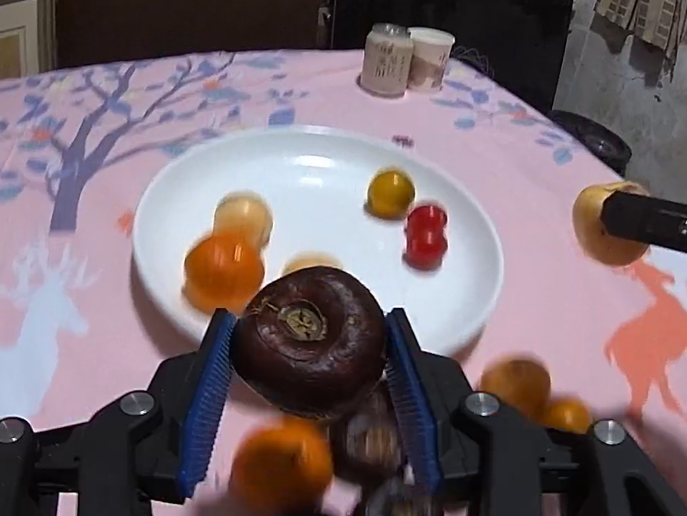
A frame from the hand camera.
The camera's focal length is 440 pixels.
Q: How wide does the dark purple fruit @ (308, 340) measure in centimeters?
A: about 4 cm
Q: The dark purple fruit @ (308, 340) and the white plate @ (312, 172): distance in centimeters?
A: about 29 cm
